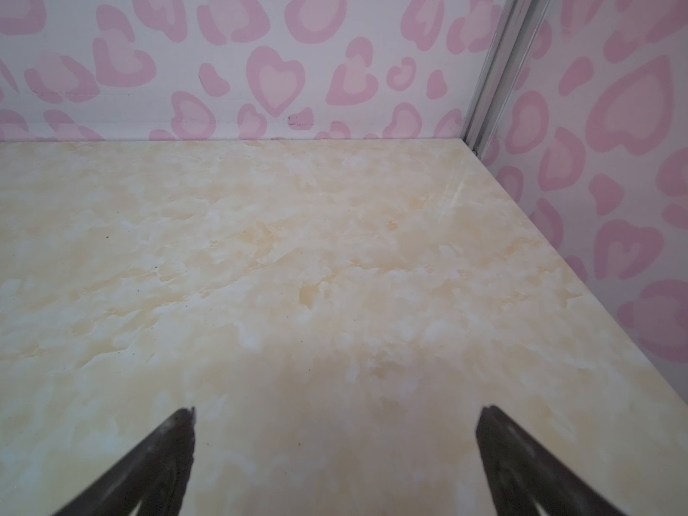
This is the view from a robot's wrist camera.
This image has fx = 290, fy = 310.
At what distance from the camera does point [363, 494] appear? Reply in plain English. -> Point [363, 494] sits about 149 mm away.
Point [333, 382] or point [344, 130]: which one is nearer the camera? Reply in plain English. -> Point [333, 382] is closer.
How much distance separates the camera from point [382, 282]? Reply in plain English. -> Looks like 242 mm.
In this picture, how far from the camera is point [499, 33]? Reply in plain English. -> Depth: 370 mm.
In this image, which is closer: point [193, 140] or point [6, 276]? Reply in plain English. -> Point [6, 276] is in front.
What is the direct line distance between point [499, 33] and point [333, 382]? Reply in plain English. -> Around 435 mm.
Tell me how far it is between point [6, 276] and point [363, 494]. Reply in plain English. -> approx 296 mm
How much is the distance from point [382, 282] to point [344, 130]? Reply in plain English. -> I get 276 mm.
